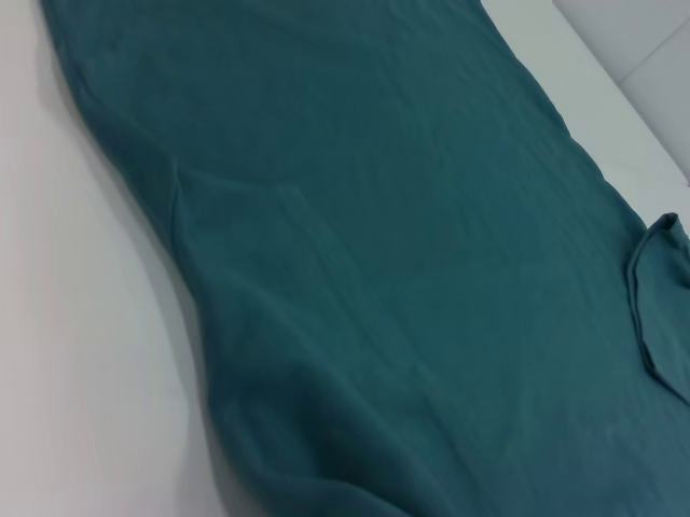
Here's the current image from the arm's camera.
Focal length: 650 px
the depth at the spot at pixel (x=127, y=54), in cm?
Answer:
The depth is 33 centimetres.
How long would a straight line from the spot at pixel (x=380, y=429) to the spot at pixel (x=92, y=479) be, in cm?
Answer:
About 10 centimetres apart.
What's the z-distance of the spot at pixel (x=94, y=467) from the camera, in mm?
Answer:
Around 205 millimetres.
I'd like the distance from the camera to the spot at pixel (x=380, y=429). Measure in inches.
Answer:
10 inches, roughly.
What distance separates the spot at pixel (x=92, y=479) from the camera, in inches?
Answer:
I'd estimate 8 inches.
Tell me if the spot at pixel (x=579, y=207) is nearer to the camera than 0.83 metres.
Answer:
Yes.
